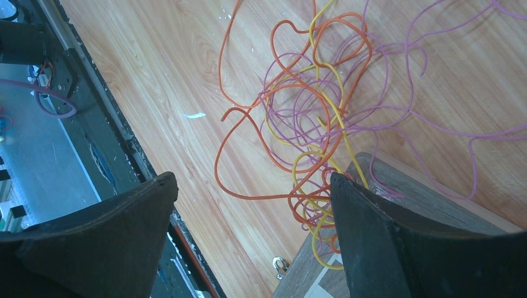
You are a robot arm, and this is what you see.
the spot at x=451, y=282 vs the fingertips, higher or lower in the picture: lower
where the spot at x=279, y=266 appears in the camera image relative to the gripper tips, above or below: below
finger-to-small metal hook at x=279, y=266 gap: 6.0 inches
